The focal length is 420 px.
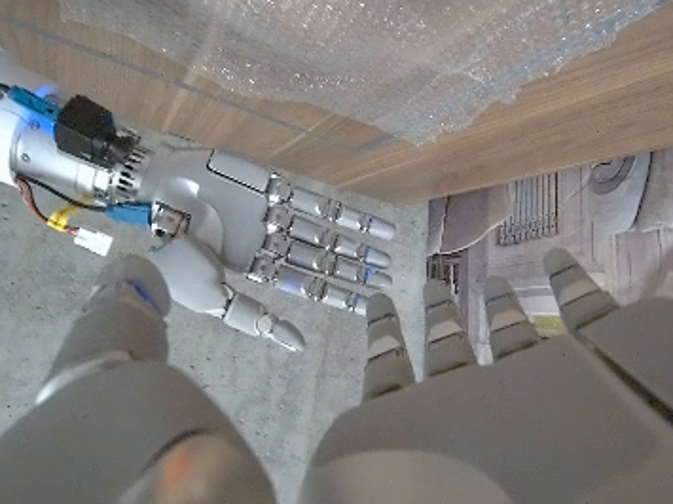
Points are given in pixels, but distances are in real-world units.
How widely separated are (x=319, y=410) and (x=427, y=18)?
27.72 inches

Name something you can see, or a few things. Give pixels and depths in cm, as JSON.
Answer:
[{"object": "bubble wrap", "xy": [368, 6], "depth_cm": 35.9}]

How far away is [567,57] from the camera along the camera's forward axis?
0.37 meters

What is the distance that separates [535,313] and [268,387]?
0.52 m

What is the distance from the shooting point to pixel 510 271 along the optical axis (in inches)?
28.14

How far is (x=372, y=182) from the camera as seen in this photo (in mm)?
864

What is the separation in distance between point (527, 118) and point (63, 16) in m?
0.51

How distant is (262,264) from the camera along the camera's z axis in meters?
0.36

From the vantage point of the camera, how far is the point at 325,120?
0.61m

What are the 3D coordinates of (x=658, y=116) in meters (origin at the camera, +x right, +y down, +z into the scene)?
(0.363, -0.141, 0.429)

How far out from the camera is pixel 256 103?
59.5cm

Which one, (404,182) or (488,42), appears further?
(404,182)

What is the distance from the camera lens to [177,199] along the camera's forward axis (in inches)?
13.58

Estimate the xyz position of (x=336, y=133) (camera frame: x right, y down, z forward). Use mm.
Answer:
(5, -163, 644)

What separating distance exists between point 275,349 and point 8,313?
0.41 m

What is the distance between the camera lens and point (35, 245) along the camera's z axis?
766 mm

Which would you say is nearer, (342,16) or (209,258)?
(209,258)

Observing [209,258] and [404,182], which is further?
[404,182]
